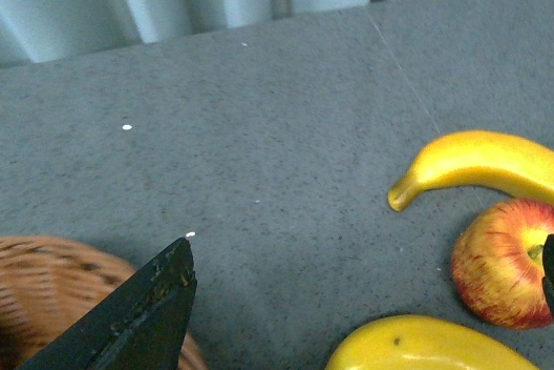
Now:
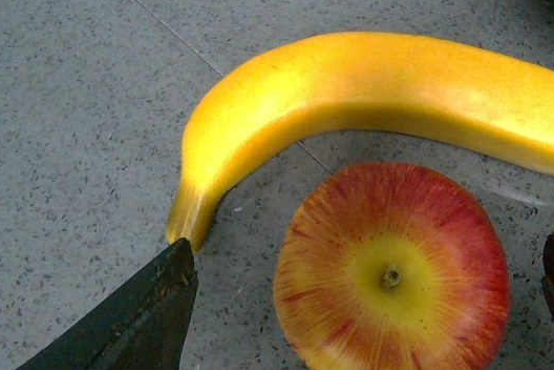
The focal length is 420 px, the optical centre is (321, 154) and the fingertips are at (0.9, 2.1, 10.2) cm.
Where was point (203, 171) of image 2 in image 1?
[424, 172]
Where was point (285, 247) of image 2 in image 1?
[492, 213]
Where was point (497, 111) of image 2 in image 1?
out of view
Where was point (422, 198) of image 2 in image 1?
out of view
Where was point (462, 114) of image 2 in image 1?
out of view
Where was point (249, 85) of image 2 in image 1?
[473, 142]
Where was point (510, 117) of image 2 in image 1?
out of view
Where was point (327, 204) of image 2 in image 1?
[519, 204]
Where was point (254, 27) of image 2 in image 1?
[465, 116]
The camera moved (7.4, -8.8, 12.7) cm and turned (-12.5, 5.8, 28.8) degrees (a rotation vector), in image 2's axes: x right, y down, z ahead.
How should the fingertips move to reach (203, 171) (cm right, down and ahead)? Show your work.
Same point in image 1: (424, 172)
Lens distortion: small
Corrected for the turn = (424, 172) rotated by (12.5, -5.8, -28.8) degrees = (357, 42)
Disparity in x = 357 - 203 = 154 px
Pixels from centre = 357 - 321 = 36 px
Depth = (focal length * move right - pixels from centre * move ahead) / disparity = (420 * 7.4 - 36 * 12.7) / 154 = (3108 - 457.2) / 154 = 2650.8 / 154 = 17.2 cm
Right of the camera = (x - centre x) * depth / focal length = (203 - 321) * 17.2 / 420 = -4.8 cm
Down from the camera = (y - centre y) * depth / focal length = (171 - 154) * 17.2 / 420 = 0.7 cm
Offset = (right, down, depth) - fingertips = (-4.8, 0.7, 17.2) - (0.9, 2.1, 10.2) = (-5.7, -1.4, 7.0) cm
If I closed now, would that point be between the fingertips? no
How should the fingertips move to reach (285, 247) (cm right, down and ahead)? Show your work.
Same point in image 1: (492, 213)
Lens distortion: small
Corrected for the turn = (492, 213) rotated by (12.5, -5.8, -28.8) degrees = (432, 47)
Disparity in y = 47 - 247 = -200 px
Pixels from centre = 47 - 154 = -107 px
Depth = (focal length * move down - pixels from centre * move ahead) / disparity = (420 * (-8.8) - (-107) * 12.7) / (-200) = (-3696 - (-1358.9)) / (-200) = -2337.1 / (-200) = 11.7 cm
Right of the camera = (x - centre x) * depth / focal length = (285 - 321) * 11.7 / 420 = -1.0 cm
Down from the camera = (y - centre y) * depth / focal length = (247 - 154) * 11.7 / 420 = 2.6 cm
Offset = (right, down, depth) - fingertips = (-1.0, 2.6, 11.7) - (0.9, 2.1, 10.2) = (-1.9, 0.5, 1.5) cm
If I closed now, would that point be between the fingertips? maybe
